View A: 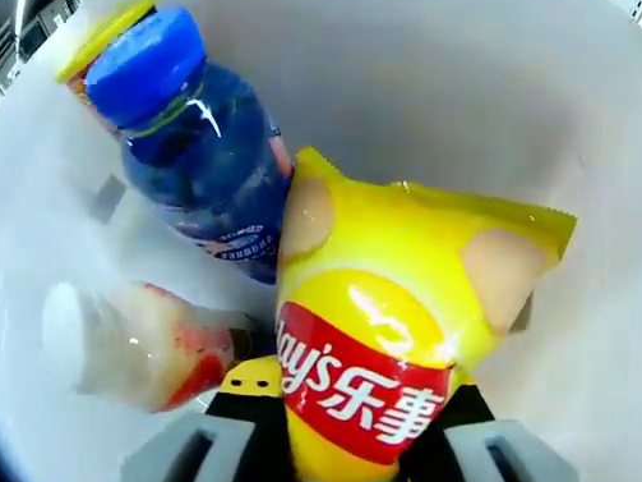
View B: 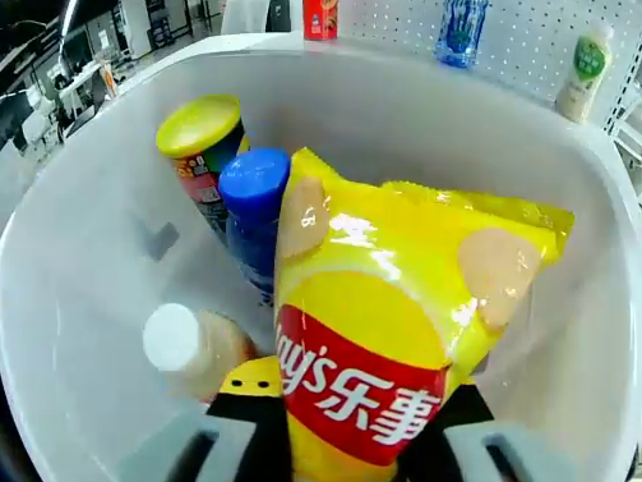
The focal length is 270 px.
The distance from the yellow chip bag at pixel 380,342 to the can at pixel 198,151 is 6.3 inches.
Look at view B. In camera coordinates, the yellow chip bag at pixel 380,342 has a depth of 2.3 inches.
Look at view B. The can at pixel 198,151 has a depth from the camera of 6.2 inches.
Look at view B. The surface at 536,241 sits 2.7 inches from the camera.
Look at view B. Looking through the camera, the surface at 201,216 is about 13.5 inches away.
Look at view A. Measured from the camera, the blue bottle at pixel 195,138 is 2.9 inches away.
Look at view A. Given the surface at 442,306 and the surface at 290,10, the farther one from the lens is the surface at 290,10.
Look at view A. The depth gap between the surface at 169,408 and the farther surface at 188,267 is 6.1 inches.
